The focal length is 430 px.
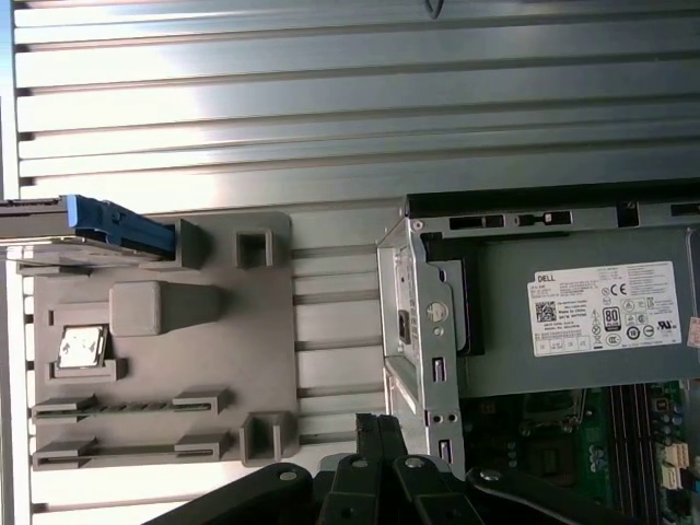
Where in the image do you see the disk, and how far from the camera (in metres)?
(115, 225), 0.243 metres

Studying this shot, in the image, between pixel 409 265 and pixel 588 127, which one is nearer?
pixel 409 265

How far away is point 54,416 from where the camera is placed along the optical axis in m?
0.34

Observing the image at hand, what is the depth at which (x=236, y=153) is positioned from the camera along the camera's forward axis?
376 mm

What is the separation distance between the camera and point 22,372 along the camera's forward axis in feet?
1.19

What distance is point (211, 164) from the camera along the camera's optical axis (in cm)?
37.5

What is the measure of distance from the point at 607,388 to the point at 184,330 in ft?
1.17

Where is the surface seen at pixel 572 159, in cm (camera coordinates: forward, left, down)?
(38.3, -19.8, -9.8)

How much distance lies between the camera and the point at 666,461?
0.35m

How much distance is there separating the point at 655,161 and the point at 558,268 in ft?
0.84

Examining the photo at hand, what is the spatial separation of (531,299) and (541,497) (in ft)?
0.45

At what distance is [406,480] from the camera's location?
10.2 centimetres

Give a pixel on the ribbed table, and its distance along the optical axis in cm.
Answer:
[350, 100], 38.1 cm

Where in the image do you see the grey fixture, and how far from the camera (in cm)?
[263, 328], 36.7 cm

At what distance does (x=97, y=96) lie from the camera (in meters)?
0.38

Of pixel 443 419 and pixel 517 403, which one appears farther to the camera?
pixel 517 403

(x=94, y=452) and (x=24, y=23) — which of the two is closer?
(x=94, y=452)

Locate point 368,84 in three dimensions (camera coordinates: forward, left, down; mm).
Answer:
(382, -16, -163)

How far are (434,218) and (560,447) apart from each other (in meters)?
0.26

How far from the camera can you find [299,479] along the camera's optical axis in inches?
3.99
